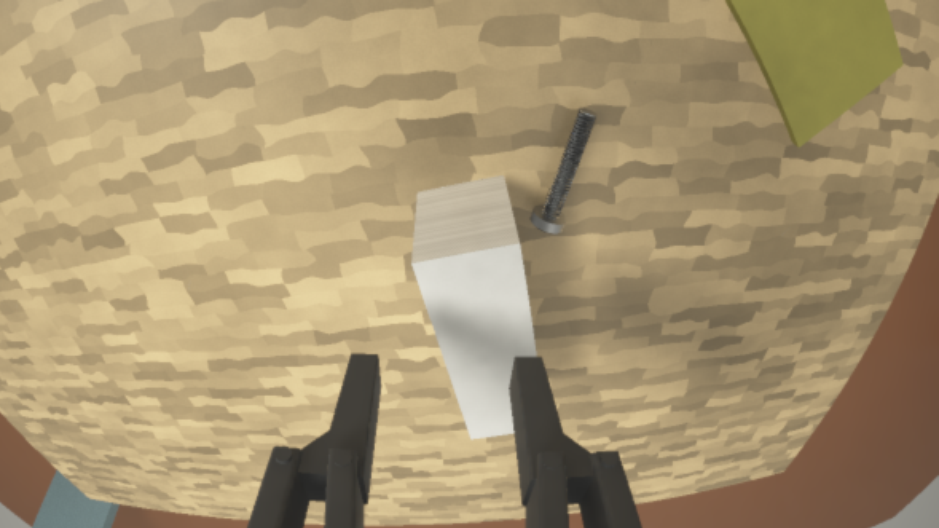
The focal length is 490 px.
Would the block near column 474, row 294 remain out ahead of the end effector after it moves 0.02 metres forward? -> Yes.
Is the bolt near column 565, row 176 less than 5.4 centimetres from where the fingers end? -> No.
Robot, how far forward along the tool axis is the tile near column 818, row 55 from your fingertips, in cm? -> ~8 centimetres.
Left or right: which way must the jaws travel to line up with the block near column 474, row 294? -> Right.
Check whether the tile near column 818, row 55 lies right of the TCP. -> Yes.
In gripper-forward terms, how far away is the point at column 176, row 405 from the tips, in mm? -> ~91 millimetres.
